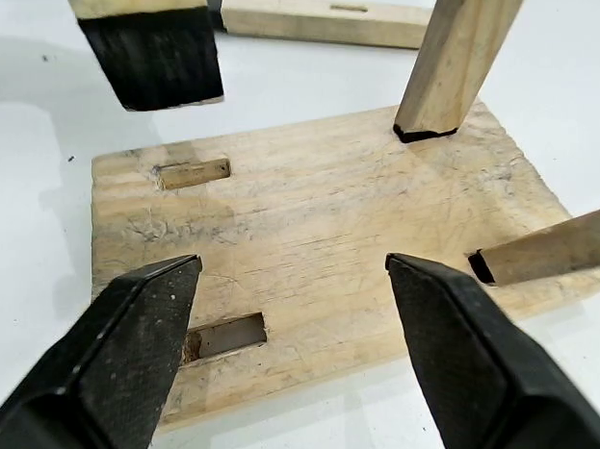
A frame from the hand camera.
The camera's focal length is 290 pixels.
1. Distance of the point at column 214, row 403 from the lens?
Approximately 108 mm
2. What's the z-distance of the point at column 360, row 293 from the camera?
Approximately 128 mm
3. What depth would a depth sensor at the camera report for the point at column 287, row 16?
Approximately 251 mm
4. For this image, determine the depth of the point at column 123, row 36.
Approximately 84 mm
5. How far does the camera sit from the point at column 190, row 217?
Approximately 146 mm
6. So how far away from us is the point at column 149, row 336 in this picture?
Approximately 67 mm
